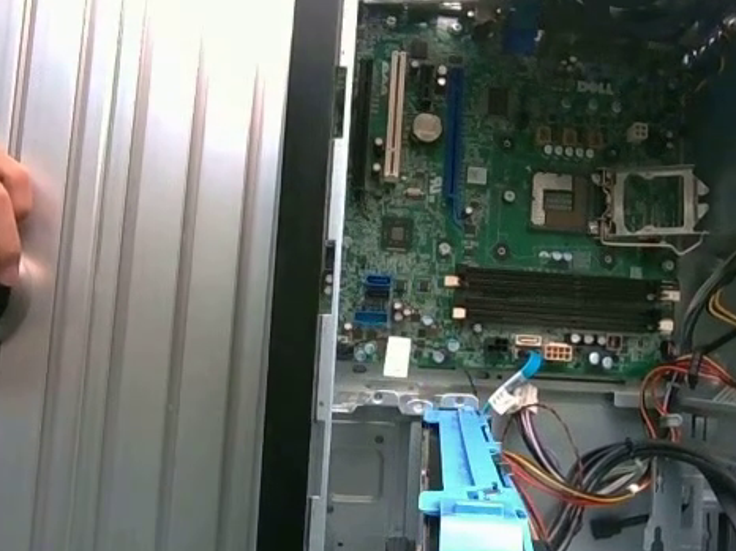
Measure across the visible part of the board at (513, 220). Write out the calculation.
Real size ≈ 22.6 cm
Endpoints: (503, 369), (526, 41)
Size in the image = √((526 − 503)² + (369 − 41)²) = 329 px
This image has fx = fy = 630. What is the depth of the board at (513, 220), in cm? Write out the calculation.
Depth = focal length × real size ÷ size in the image = 630 × 22.6 ÷ 329 = 43.3 cm
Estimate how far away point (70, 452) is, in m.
0.414
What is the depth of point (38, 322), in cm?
41.5
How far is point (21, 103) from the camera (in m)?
0.422
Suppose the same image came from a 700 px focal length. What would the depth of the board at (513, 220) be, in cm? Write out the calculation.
Depth = focal length × real size ÷ size in the image = 700 × 22.6 ÷ 329 = 48.1 cm
